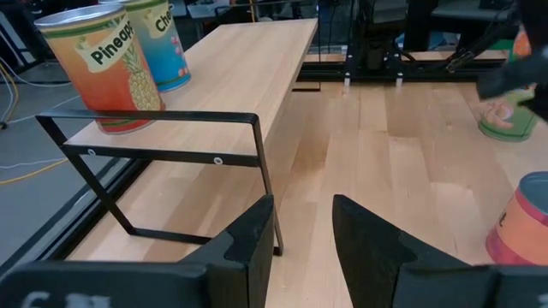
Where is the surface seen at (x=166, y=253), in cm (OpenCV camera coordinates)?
(-13.0, 11.5, 32.8)

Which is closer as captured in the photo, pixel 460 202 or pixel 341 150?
pixel 460 202

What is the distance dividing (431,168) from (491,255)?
13.7 centimetres

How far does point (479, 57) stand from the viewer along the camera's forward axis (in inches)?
23.26

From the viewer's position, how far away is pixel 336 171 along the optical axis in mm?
410

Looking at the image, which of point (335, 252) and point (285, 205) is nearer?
point (335, 252)

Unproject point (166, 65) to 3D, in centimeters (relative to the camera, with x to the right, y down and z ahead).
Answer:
(-12.6, -10.6, 31.8)

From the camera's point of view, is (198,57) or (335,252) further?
(198,57)

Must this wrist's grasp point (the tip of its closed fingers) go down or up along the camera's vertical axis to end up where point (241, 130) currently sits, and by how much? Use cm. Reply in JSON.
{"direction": "up", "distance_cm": 4.2}

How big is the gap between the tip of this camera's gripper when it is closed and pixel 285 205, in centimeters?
26.3

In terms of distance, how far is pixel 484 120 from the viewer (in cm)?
43.7

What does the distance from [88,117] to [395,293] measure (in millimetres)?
265

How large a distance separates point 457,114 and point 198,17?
1784mm

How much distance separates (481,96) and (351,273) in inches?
8.55

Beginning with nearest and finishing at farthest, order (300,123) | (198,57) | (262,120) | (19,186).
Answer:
1. (262,120)
2. (198,57)
3. (300,123)
4. (19,186)

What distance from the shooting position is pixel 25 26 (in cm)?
355.3

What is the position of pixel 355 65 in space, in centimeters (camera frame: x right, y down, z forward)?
(17.6, -20.3, 61.1)

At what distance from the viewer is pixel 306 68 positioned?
662 millimetres

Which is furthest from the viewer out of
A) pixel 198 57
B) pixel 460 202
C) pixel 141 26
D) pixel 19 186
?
pixel 19 186

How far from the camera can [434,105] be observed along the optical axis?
0.520m

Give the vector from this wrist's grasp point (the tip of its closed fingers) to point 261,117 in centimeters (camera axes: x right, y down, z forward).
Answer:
(-2.4, -5.6, 15.0)

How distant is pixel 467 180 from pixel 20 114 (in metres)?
3.908

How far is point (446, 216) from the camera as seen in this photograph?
32.6 cm

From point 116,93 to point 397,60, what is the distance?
0.562 meters

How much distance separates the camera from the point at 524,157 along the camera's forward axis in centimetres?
38.9

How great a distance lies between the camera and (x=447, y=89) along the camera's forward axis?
559mm

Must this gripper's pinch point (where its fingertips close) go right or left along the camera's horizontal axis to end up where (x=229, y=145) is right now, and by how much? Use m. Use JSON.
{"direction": "left", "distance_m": 0.049}
